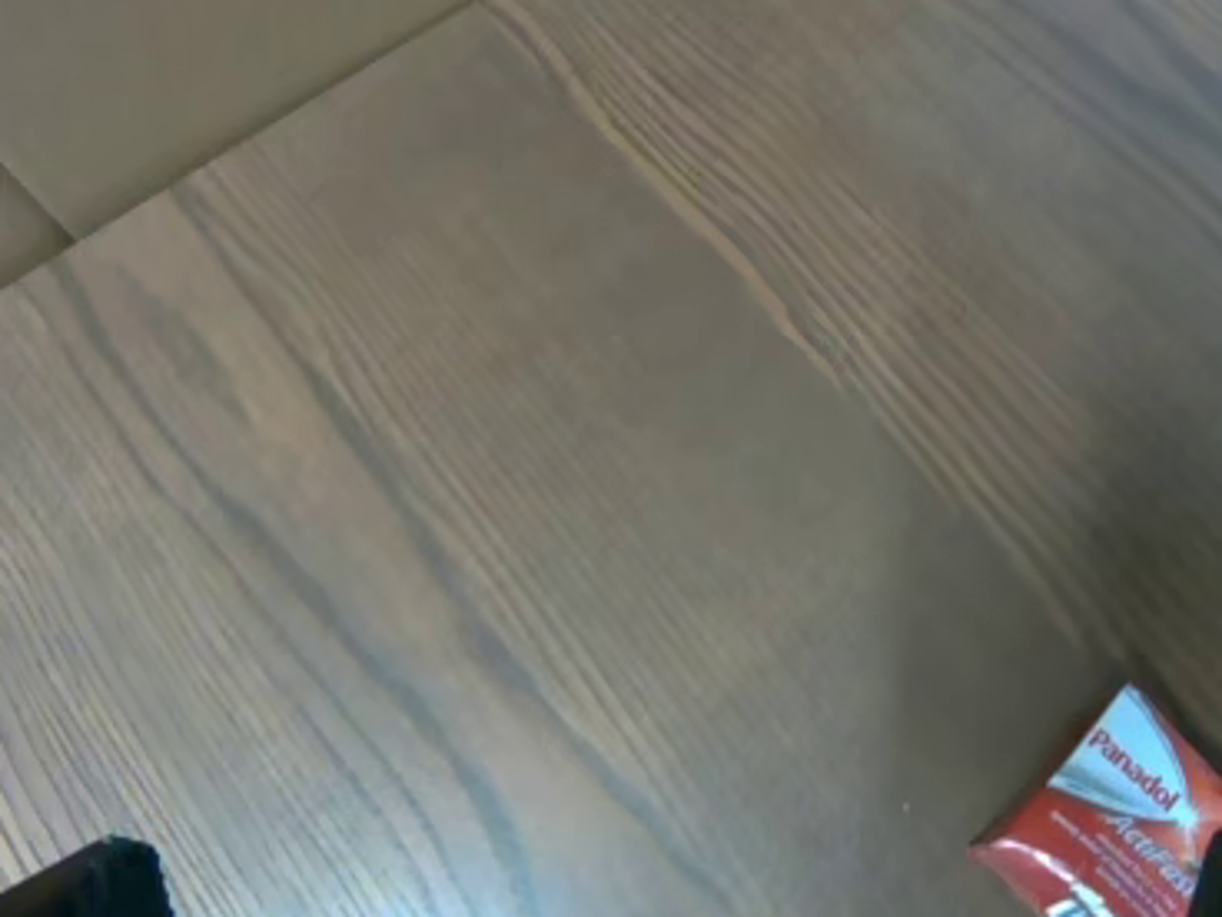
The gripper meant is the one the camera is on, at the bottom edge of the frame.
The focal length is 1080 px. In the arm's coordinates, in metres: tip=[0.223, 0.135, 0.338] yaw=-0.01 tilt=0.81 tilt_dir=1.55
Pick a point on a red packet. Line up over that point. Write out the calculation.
Red packet: at (1100, 845)
Going straight down, the gripper lands at: (638, 904)
Offset right in the image ≈ 0.170 m
Offset up in the image ≈ 0.022 m
Image right, in the arm's axes = (cos(yaw), sin(yaw)) = (cos(-0.01), sin(-0.01)) = (1.000, -0.010)
Image up, in the arm's axes = (-sin(yaw), cos(yaw)) = (0.010, 1.000)
Move = offset right × image right + offset up × image up = 0.170 × (1.000, -0.010) + 0.022 × (0.010, 1.000) = (0.170, 0.020) m
Target = tip + move = (0.223, 0.135) + (0.170, 0.020) = (0.393, 0.155) m
Length of the move = √(0.170² + 0.020²) = 0.171 m
Lined up before the move (within 0.02 m)? 0.171 ≥ 0.02, so no
